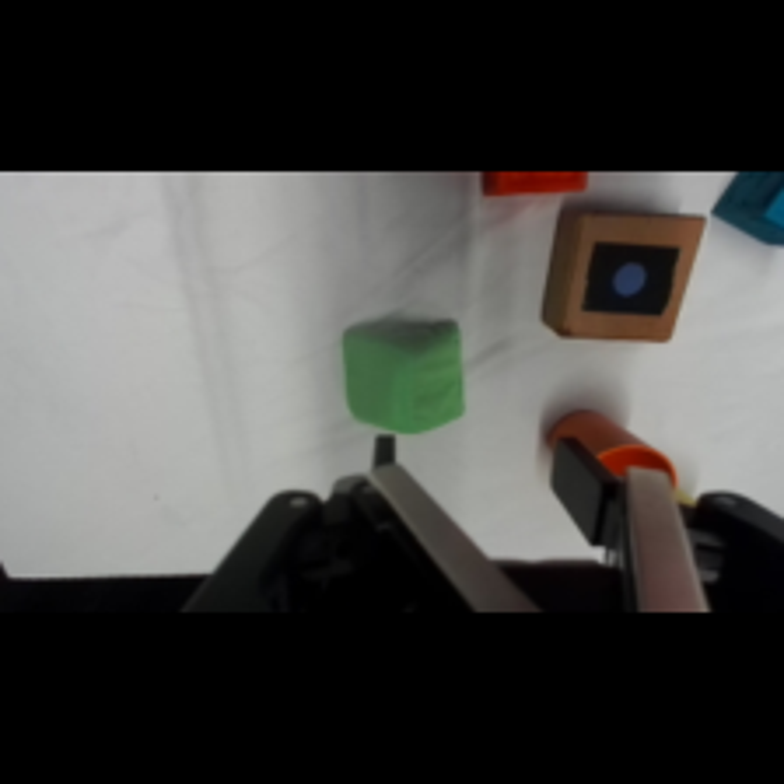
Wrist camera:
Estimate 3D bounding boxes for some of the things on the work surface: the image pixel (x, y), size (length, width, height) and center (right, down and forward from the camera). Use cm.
brown wooden block: [610, 274]; [9.1, 8.5, 3.9]; [16.6, -8.6, 31.9] cm
green block: [400, 376]; [9.8, 8.2, 4.7]; [1.1, -1.2, 34.6] cm

